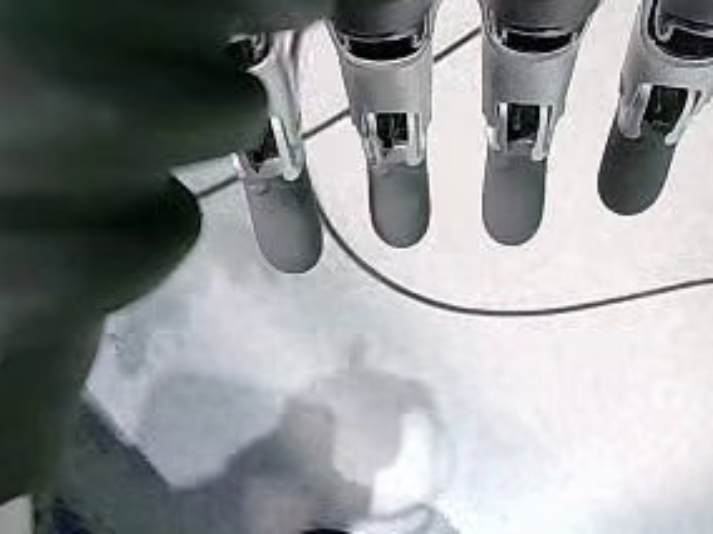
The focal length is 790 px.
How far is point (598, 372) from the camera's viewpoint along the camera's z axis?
0.60 metres

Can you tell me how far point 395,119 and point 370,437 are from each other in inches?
18.00

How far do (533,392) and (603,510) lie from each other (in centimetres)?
10.6

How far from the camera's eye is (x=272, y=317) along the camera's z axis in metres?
0.63

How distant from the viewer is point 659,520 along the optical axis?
0.56 meters

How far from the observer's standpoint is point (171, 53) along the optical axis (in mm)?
56

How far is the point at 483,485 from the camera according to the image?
585mm

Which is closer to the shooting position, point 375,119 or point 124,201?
point 124,201

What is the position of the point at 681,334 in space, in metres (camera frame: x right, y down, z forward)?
(0.254, 0.051, 0.601)

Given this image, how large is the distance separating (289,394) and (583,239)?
0.26 m

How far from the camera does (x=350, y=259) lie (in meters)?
0.64

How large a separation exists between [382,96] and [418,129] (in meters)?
0.01

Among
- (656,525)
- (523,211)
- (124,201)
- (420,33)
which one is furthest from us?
(656,525)

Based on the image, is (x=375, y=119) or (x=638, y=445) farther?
(x=638, y=445)

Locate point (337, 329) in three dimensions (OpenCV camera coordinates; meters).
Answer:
(-0.014, 0.049, 0.622)

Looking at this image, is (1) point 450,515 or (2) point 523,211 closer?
(2) point 523,211

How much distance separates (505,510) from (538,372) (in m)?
0.11

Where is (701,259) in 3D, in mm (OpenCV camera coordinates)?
(272, -7, 614)

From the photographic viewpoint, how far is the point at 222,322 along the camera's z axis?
62.7 cm

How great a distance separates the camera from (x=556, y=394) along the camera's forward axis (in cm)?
59.8

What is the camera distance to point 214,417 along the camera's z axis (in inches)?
23.89

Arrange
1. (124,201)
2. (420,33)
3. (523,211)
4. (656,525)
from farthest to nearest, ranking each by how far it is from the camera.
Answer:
(656,525) → (523,211) → (420,33) → (124,201)

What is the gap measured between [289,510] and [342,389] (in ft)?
0.33
